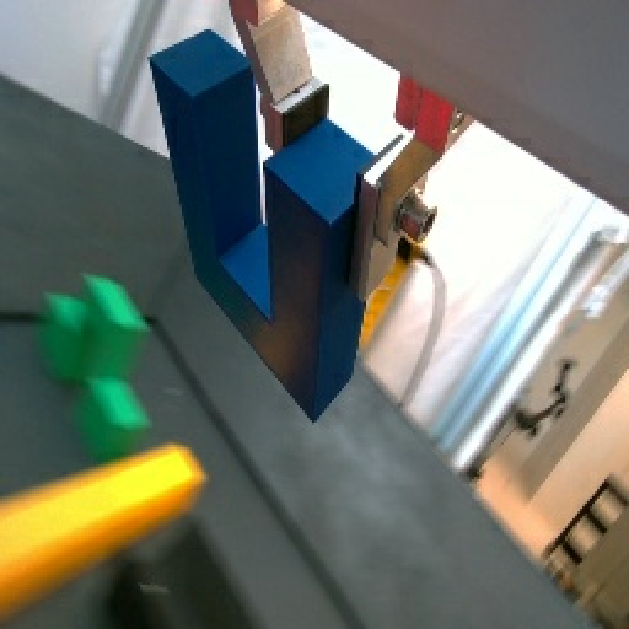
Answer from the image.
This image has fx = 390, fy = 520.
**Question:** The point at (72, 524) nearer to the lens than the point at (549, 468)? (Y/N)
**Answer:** Y

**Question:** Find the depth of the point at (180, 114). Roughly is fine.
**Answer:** 15 cm

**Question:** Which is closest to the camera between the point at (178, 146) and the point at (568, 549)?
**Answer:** The point at (178, 146)

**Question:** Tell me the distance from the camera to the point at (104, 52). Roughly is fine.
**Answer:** 95 cm

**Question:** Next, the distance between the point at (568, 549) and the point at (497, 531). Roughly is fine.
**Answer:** 333 cm

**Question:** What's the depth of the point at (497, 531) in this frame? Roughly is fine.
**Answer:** 49 cm

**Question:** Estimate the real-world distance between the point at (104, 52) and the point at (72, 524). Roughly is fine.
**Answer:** 96 cm

